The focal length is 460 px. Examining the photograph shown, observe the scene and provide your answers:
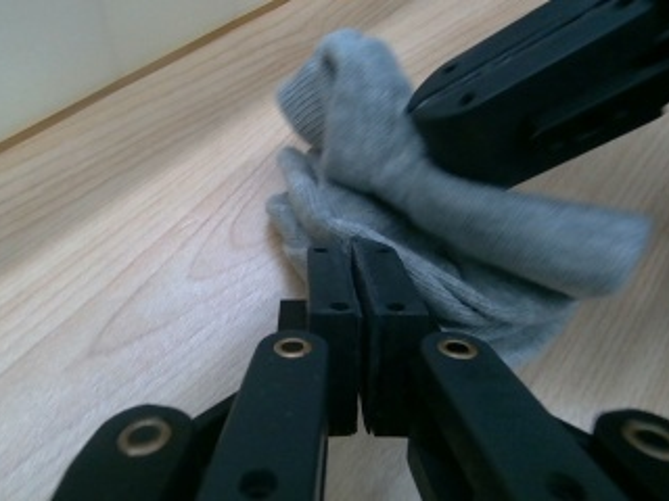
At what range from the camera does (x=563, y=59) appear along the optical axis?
7.5 centimetres

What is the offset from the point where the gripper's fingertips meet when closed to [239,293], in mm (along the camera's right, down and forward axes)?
(-27, 4, 7)

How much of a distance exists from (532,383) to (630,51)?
0.077 metres

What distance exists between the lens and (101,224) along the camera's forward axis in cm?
12.8

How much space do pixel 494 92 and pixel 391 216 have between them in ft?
0.099

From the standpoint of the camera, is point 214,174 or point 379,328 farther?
point 214,174

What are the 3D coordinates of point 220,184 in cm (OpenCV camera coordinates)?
(-3.6, -2.1, 14.1)

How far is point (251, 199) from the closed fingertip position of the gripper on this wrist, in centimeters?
4.4

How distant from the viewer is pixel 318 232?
0.101m

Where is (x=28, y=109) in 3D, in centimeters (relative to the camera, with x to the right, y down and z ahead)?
(-9.6, -4.4, 13.5)

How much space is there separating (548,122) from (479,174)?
1.5 cm

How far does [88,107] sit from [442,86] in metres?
0.127

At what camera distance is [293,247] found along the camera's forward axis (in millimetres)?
120

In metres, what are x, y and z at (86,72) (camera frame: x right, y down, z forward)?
(-0.082, -0.059, 0.144)

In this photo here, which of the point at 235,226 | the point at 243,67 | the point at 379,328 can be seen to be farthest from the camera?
the point at 243,67

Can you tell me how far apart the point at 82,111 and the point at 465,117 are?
0.134 m

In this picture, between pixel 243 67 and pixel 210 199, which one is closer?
pixel 210 199

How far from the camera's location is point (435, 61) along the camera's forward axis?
0.190m

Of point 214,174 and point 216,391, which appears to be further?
point 214,174

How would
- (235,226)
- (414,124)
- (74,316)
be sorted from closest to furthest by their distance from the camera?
(414,124), (74,316), (235,226)

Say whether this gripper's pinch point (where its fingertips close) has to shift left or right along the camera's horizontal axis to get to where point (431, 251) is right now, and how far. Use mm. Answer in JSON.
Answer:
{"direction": "right", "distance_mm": 18}

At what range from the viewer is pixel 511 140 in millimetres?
85

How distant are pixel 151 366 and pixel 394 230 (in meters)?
0.066

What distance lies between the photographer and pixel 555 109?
80 mm

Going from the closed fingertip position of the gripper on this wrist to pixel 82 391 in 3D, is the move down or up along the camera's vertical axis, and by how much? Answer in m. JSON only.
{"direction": "down", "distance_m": 0.025}

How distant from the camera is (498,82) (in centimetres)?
8.1

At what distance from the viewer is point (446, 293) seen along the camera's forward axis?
9.0 centimetres
